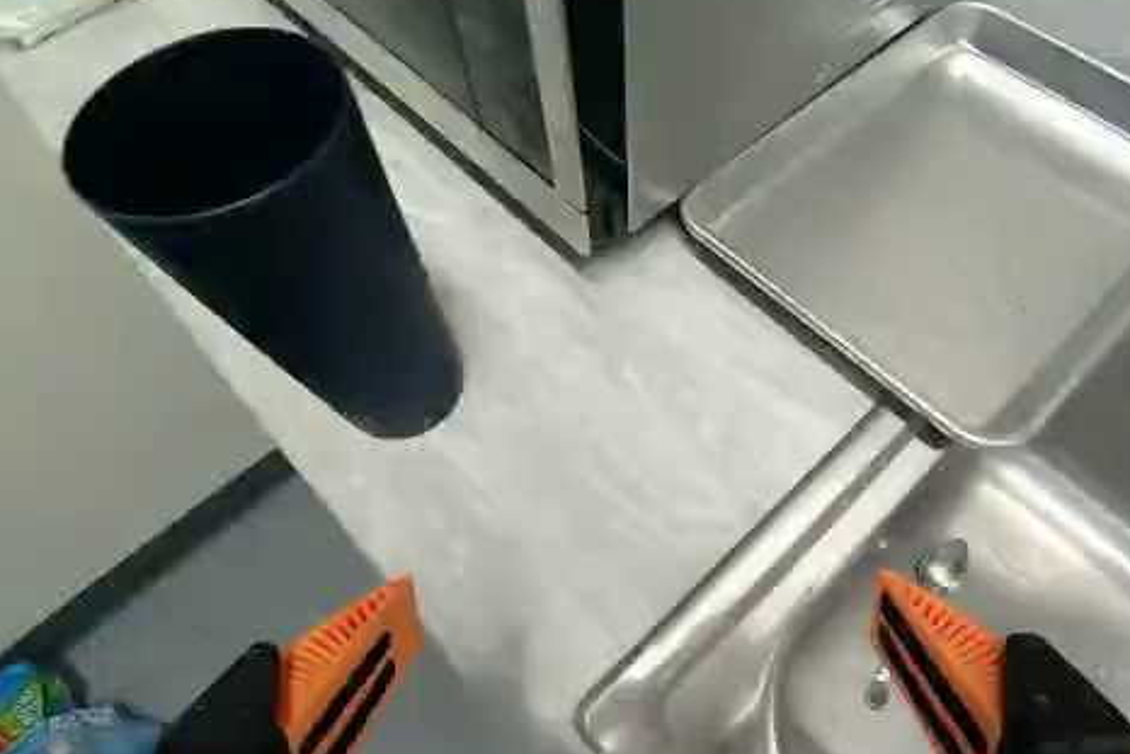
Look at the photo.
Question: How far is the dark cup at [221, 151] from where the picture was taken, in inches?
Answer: The dark cup at [221, 151] sits about 8.6 inches away.

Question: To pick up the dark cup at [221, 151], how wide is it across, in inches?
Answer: I'd estimate 3.1 inches.

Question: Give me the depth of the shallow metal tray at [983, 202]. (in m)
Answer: Its depth is about 0.370 metres.

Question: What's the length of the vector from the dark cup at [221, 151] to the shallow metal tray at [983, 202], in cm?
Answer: Best guess: 41.4 centimetres.

